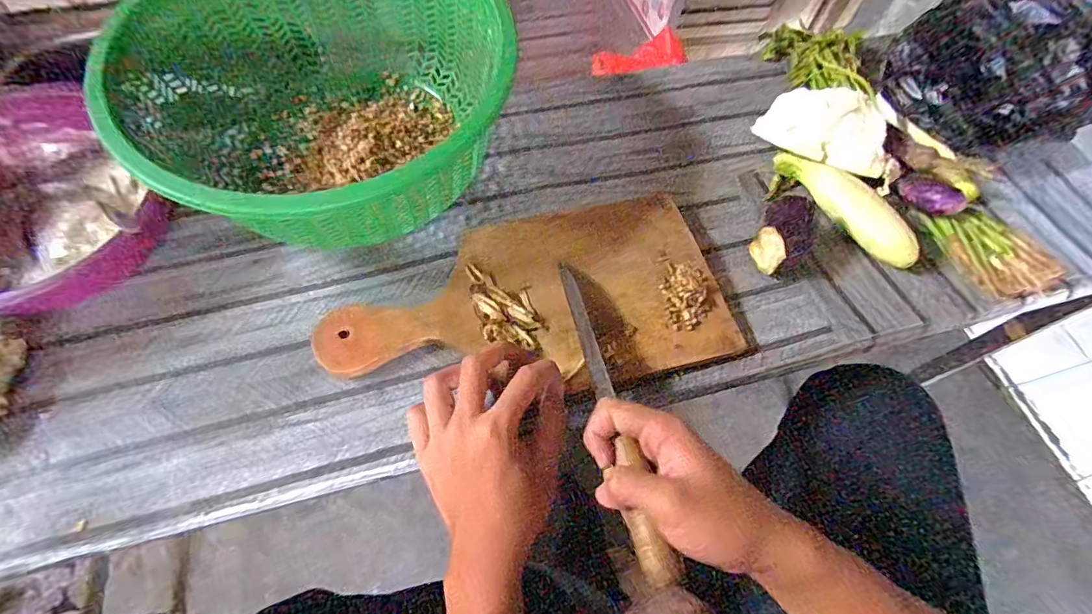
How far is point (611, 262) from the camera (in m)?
0.416
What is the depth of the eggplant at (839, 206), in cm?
49.8
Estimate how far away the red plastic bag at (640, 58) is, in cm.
67.4
